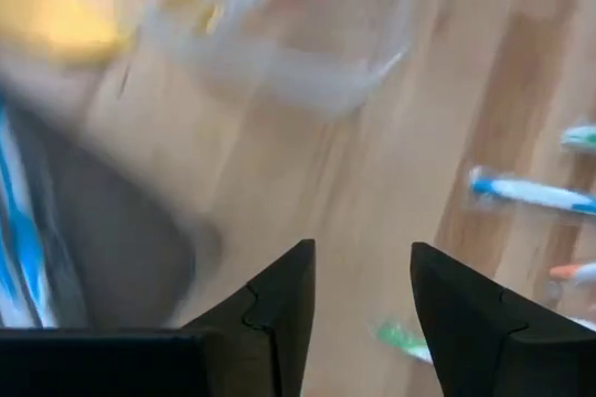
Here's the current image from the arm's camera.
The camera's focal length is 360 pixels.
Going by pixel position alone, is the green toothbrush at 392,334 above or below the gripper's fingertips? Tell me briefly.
In the photo, the green toothbrush at 392,334 is below the gripper's fingertips.
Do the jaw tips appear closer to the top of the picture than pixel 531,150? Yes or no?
No.
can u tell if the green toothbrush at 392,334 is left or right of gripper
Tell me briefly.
My answer: right.
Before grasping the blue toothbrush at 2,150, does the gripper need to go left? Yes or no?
Yes.
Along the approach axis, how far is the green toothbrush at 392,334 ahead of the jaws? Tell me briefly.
Looks like 76 mm.
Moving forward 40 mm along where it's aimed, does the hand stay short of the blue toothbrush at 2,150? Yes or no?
Yes.
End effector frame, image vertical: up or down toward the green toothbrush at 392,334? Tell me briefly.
Move the hand down.
